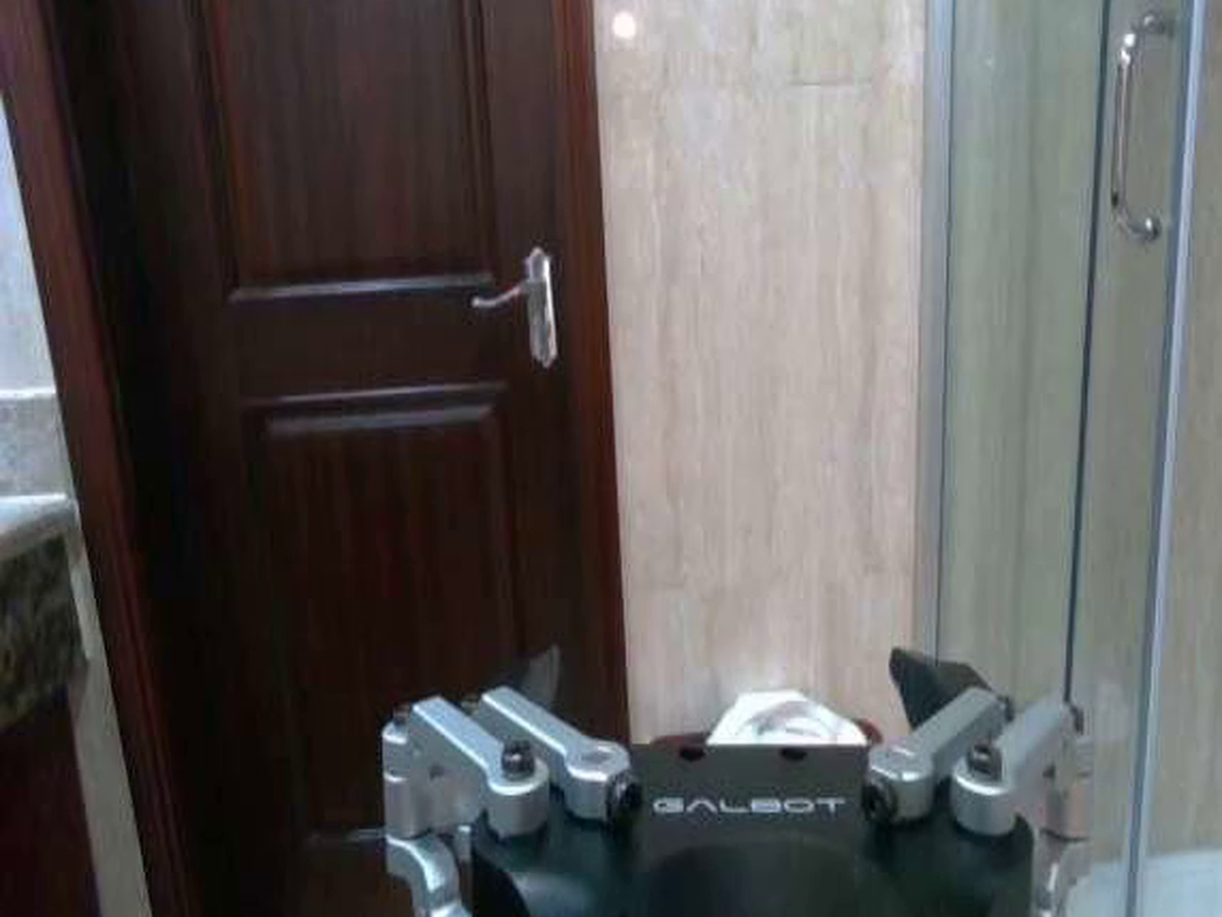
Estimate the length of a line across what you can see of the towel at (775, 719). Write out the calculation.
Actual span ≈ 21.1 cm
Endpoints: (721, 719), (851, 719)
Apparent span = 851 - 721 = 130 px
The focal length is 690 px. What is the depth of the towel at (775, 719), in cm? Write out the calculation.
Distance = focal length × actual span / apparent span = 690 × 21.1 / 130 = 112.0 cm
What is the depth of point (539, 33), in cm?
111.6
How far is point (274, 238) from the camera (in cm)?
113.0
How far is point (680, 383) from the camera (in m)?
1.110
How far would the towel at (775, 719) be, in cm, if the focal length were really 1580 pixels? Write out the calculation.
Distance = focal length × actual span / apparent span = 1580 × 21.1 / 130 = 256.4 cm
